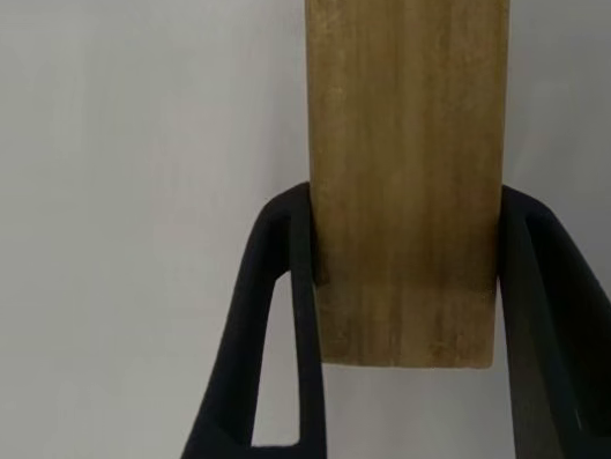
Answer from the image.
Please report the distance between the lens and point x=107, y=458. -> Roughly 17.3 centimetres.
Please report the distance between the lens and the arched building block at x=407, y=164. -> Roughly 10.7 centimetres.
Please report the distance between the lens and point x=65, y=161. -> Roughly 15.2 centimetres.
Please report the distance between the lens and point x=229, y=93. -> Roughly 14.4 centimetres.
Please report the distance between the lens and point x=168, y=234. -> Roughly 15.4 centimetres.
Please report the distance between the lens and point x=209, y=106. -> Roughly 14.5 centimetres.
